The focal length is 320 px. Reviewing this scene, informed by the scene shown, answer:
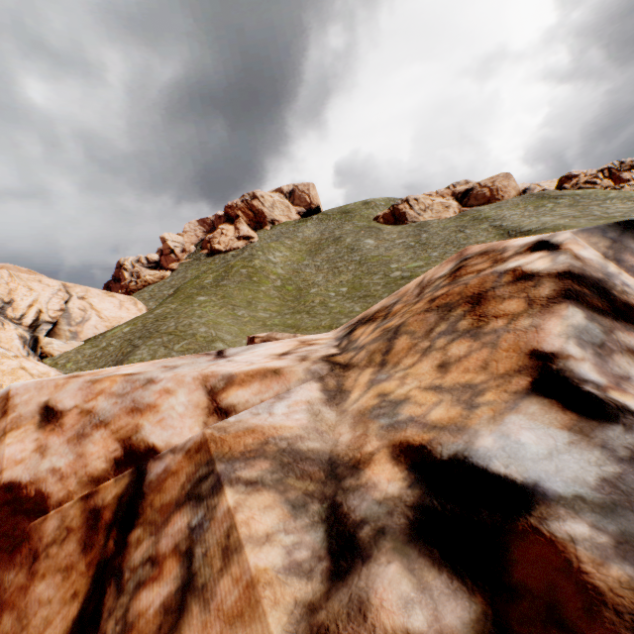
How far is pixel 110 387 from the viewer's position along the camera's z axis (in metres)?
4.14

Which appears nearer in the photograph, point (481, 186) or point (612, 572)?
point (612, 572)

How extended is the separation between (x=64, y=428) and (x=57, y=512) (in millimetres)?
1095

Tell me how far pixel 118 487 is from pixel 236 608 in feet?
5.83

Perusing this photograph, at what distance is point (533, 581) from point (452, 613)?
0.39 m

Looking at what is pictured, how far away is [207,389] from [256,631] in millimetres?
2622

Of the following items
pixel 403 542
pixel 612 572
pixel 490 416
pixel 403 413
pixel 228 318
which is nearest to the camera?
pixel 612 572

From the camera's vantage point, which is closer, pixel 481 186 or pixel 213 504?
pixel 213 504

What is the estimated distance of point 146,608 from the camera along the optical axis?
2203mm

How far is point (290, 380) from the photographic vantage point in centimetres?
395

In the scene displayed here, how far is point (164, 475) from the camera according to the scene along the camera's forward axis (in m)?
2.81

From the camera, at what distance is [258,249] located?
1924 inches

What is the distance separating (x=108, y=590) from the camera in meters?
2.49

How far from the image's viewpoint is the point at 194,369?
4.33m

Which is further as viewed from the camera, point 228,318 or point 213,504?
point 228,318

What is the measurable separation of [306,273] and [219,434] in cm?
3912

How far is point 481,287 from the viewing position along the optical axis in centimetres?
352

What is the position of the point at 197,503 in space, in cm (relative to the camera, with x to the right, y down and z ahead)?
(-92, 144, 244)

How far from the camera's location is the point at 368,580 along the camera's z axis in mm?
1710

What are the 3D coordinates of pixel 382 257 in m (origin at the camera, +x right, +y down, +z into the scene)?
(8.47, -7.71, 40.78)

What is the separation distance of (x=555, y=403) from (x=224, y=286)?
3604cm

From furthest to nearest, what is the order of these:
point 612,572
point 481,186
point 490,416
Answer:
1. point 481,186
2. point 490,416
3. point 612,572

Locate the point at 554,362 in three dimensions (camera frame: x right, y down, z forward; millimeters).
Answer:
(1702, 323, 2273)
